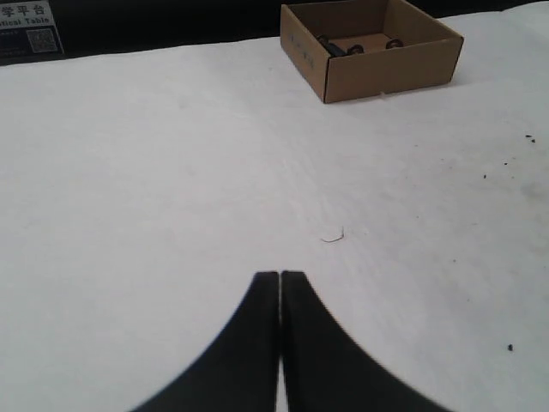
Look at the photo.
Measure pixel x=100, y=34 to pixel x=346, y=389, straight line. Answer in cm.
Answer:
60.0 centimeters
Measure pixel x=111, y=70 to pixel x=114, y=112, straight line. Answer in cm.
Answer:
9.4 centimeters
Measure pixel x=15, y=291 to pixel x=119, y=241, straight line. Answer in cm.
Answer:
6.6 centimeters
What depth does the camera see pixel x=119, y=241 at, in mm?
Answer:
292 millimeters
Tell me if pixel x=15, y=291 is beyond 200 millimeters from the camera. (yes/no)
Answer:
yes
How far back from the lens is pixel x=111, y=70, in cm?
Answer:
48.4 centimeters
